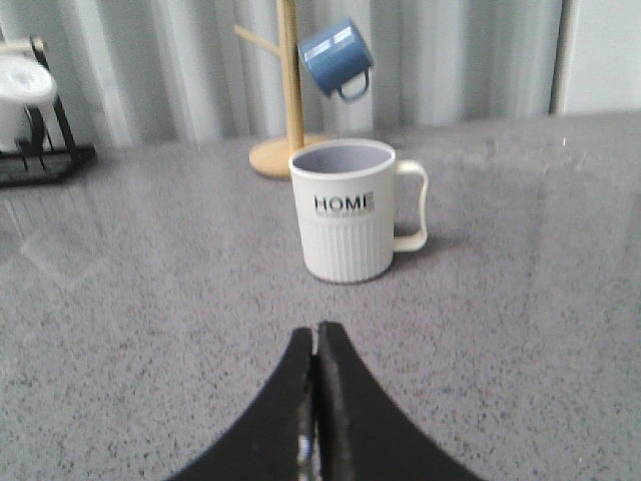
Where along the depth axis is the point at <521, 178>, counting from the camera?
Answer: That's 544 millimeters.
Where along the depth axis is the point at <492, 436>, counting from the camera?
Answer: That's 263 millimeters.
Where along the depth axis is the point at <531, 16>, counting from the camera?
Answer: That's 705 millimeters.
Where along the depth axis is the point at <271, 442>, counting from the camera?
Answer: That's 69 millimeters.
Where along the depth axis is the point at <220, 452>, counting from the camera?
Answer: That's 67 millimeters.
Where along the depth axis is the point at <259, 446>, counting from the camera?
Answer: That's 68 millimeters.
